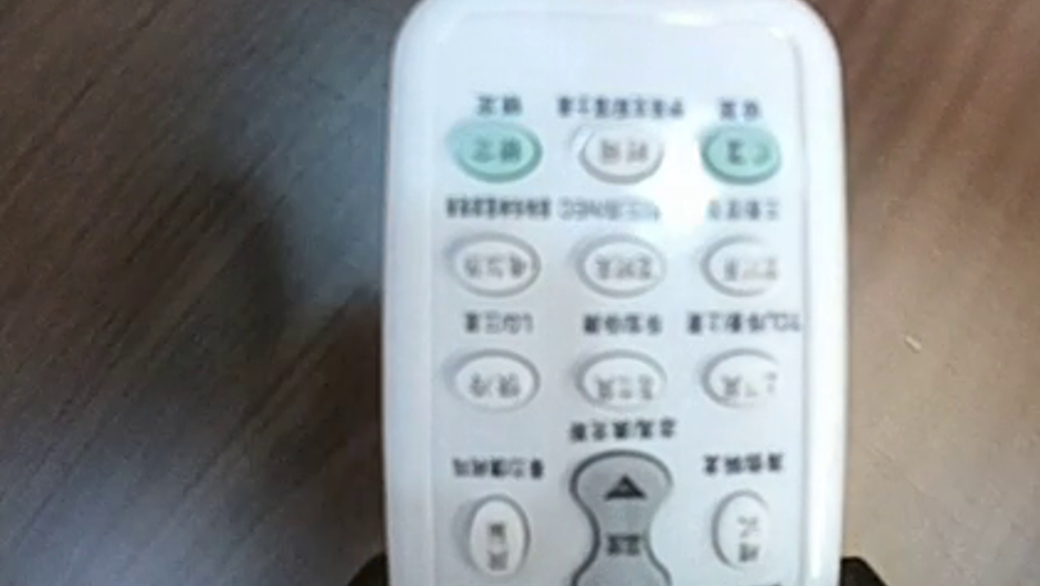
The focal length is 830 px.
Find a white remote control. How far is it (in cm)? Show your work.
Pixel: (616, 305)
Opposite edges: (386, 357), (846, 357)
Span in pixels = 846 − 386 = 460 px
Real span ≈ 4.7 cm
Distance from the camera = focal length × real span ÷ span in pixels = 830 × 4.7 ÷ 460 = 8.5 cm
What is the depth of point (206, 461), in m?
0.147
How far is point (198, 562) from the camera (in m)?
0.143
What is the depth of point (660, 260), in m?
0.080
